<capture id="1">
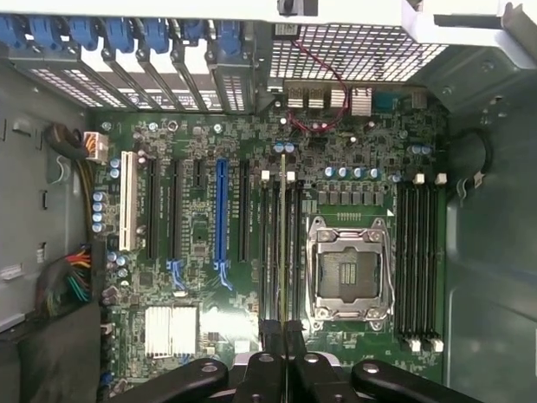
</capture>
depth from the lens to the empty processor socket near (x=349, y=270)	30.9 cm
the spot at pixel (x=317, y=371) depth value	10.1 cm
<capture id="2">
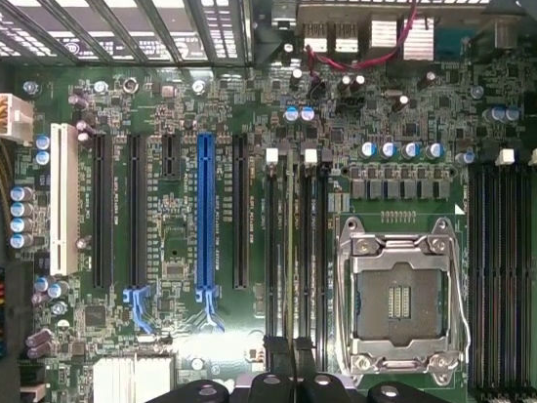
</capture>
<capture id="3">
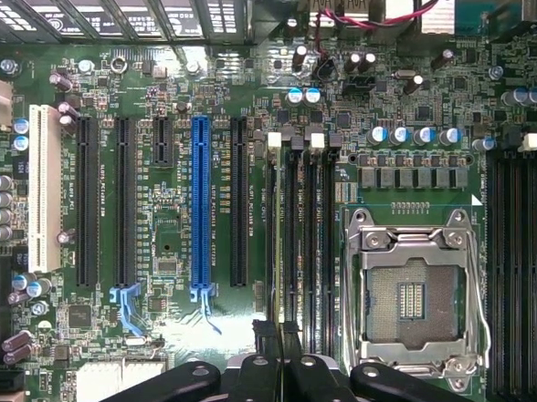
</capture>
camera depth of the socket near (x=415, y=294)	20.4 cm
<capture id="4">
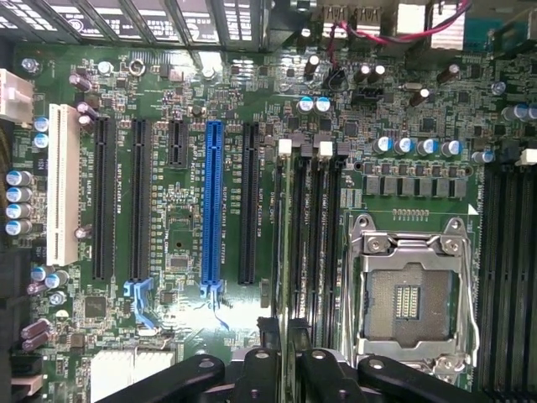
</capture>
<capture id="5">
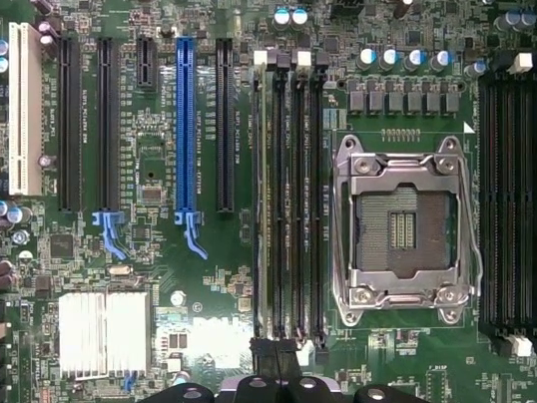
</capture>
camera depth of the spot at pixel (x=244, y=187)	21.5 cm
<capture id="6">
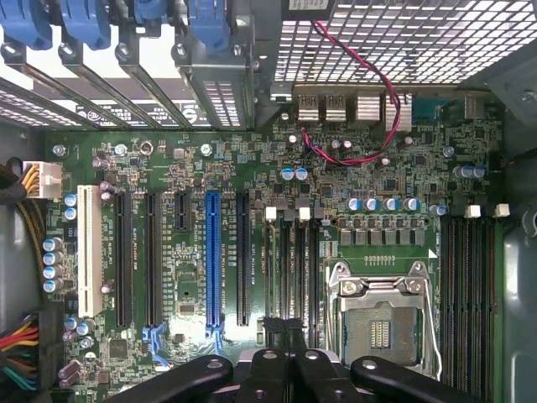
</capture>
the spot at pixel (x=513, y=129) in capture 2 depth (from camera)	23.6 cm
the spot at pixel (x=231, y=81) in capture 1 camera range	22.8 cm
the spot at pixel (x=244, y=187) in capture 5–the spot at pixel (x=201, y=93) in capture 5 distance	5.6 cm
